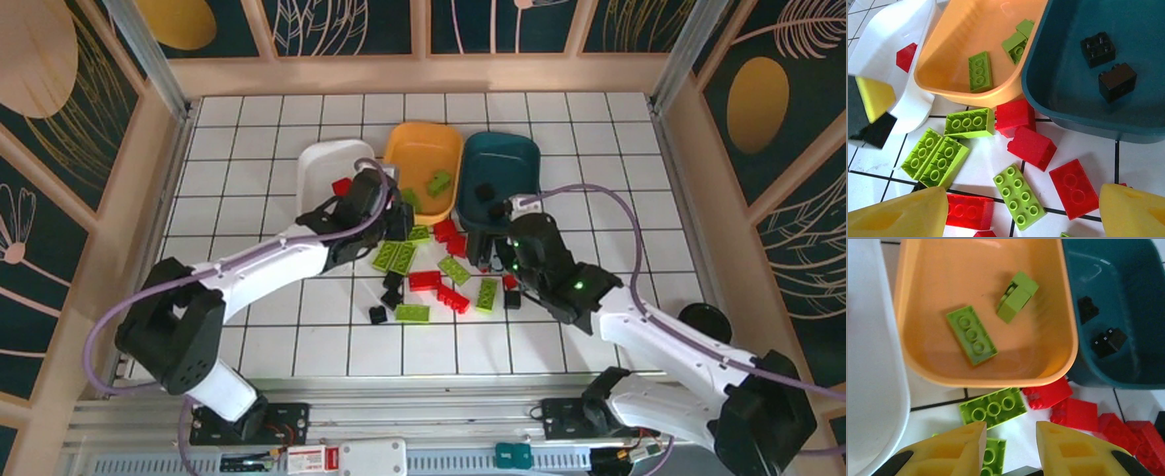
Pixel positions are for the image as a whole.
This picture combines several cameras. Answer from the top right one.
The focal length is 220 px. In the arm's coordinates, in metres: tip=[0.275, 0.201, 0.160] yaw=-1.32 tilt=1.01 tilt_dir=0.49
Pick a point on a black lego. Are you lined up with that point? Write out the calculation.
Black lego: at (878, 131)
Spot straight below the gripper: (1071, 217)
Offset right in the image ≈ -0.141 m
Offset up in the image ≈ 0.066 m
Image right, in the arm's axes = (cos(yaw), sin(yaw)) = (cos(-1.32), sin(-1.32)) = (0.248, -0.969)
Image up, in the arm's axes = (-sin(yaw), cos(yaw)) = (0.969, 0.248)
Move = offset right × image right + offset up × image up = -0.141 × (0.248, -0.969) + 0.066 × (0.969, 0.248) = (0.029, 0.153) m
Goal = tip + move = (0.275, 0.201) + (0.029, 0.153) = (0.304, 0.354) m
Distance to move = √(0.029² + 0.153²) = 0.156 m
Lined up (within 0.02 m)? 0.156 ≥ 0.02, so no
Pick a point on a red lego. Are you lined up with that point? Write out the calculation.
Red lego: at (906, 56)
Spot straight below the gripper: (1071, 217)
Offset right in the image ≈ -0.235 m
Offset up in the image ≈ 0.248 m
Image right, in the arm's axes = (cos(yaw), sin(yaw)) = (cos(-1.32), sin(-1.32)) = (0.248, -0.969)
Image up, in the arm's axes = (-sin(yaw), cos(yaw)) = (0.969, 0.248)
Move = offset right × image right + offset up × image up = -0.235 × (0.248, -0.969) + 0.248 × (0.969, 0.248) = (0.182, 0.289) m
Goal = tip + move = (0.275, 0.201) + (0.182, 0.289) = (0.457, 0.490) m
Distance to move = √(0.182² + 0.289²) = 0.342 m
Lined up (within 0.02 m)? 0.342 ≥ 0.02, so no
